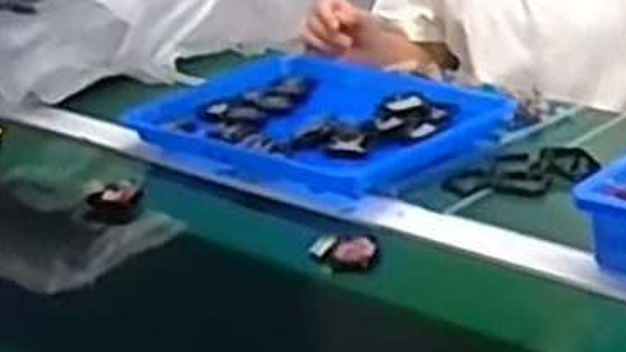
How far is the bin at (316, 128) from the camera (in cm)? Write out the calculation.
Endpoints: (120, 123), (512, 105)
Actual size ≈ 38.8 cm
Size in pixels = √((512 - 120)² + (123 - 105)²) = 392 px
Focal length ≈ 1280 px
Depth = focal length × actual size / size in pixels = 1280 × 38.8 / 392 = 126.7 cm
